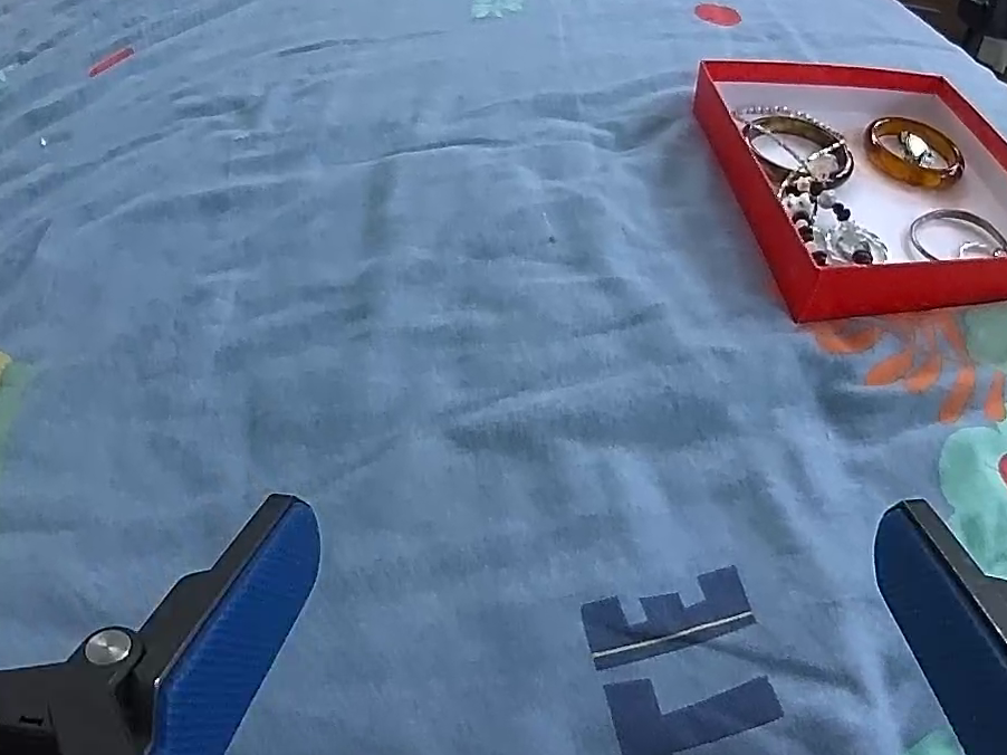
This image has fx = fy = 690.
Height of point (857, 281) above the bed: 24mm
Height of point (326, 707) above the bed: 0mm
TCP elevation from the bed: 117mm
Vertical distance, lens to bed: 236mm
